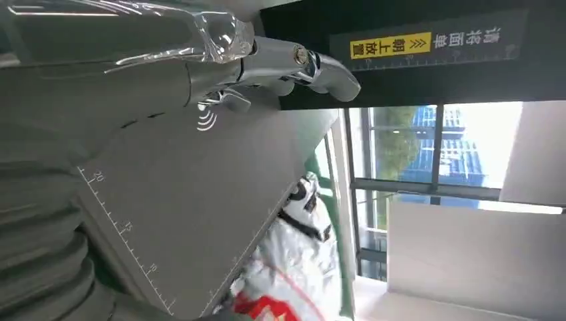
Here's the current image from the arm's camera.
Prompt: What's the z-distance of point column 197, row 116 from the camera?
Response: About 297 millimeters.

